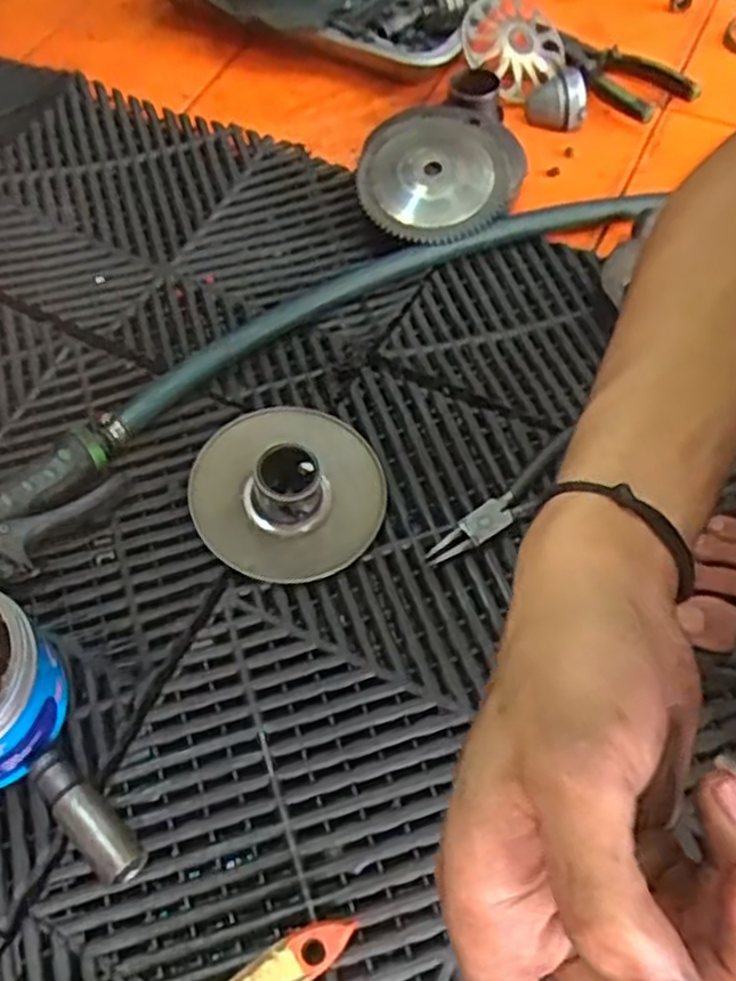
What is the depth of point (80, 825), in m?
0.44
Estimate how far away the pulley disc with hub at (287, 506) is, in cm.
54.9
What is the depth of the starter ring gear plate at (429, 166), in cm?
67.5
